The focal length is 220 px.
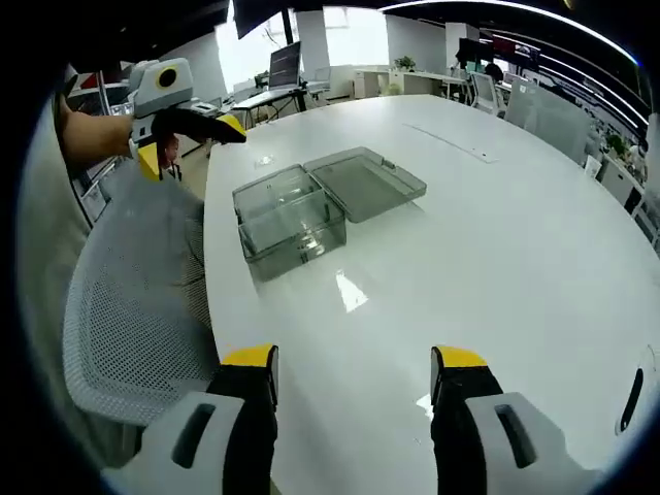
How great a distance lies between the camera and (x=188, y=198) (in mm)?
353

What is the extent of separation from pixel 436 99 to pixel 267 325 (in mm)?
1281

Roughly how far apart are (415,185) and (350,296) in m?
0.171

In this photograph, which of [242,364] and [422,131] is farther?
[422,131]

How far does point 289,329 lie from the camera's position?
19.8 centimetres

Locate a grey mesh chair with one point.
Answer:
[129, 309]

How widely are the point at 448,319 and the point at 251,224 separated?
0.766 feet

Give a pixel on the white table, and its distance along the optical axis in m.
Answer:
[495, 237], 0.248 m

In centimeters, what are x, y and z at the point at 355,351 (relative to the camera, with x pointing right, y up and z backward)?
(0.7, -8.9, -17.9)

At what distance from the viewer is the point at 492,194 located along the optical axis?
0.310 m

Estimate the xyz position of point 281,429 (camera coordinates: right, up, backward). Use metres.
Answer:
(-0.057, -0.153, -0.133)

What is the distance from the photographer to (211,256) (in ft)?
0.900

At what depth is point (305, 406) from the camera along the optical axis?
0.148 m

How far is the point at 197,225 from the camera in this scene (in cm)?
35.1

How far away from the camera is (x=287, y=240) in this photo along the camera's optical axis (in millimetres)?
207

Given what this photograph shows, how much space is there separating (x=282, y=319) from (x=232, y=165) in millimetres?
467

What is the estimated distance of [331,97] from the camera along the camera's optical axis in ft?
12.721

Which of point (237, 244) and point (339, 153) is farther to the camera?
point (339, 153)

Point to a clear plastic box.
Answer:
(292, 224)
